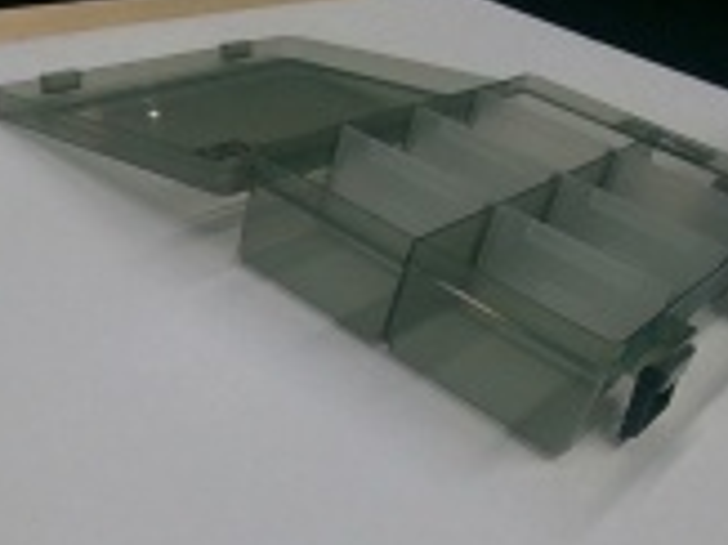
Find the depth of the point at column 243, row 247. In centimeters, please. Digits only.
33.8
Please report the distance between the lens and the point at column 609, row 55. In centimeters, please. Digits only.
69.0
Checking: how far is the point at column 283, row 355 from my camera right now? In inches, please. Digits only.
11.7
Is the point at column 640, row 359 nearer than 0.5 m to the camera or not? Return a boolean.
true
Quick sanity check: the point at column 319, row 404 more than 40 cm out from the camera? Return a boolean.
false
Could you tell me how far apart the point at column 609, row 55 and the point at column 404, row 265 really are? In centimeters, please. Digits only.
44.7
